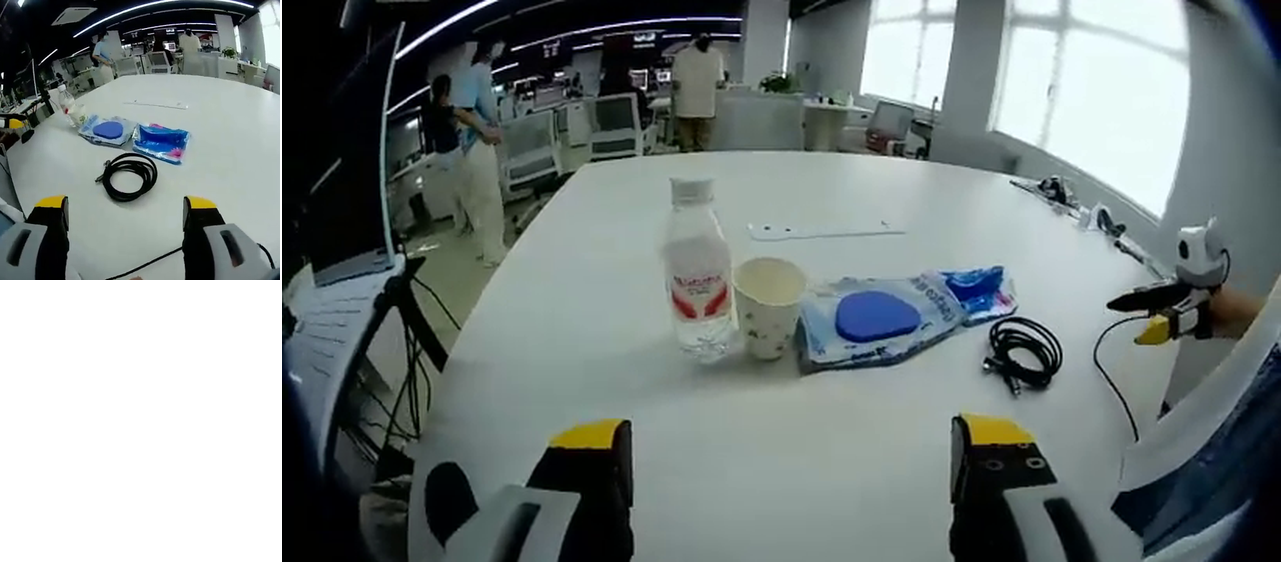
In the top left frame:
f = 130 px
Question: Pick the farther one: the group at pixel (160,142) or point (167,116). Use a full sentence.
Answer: Comparing the group at pixel (160,142) with point (167,116), the object at greater depth is point (167,116).

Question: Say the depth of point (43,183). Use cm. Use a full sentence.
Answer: Point (43,183) appears at a camera distance of 26.7 cm.

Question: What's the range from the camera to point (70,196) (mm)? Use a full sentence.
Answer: From the lens, point (70,196) is about 234 mm away.

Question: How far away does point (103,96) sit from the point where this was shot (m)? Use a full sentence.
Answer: Point (103,96) appears at a camera distance of 0.740 m.

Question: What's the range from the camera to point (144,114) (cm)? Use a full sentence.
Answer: Point (144,114) sits 46.5 cm from the camera.

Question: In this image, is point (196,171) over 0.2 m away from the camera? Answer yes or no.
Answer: Yes

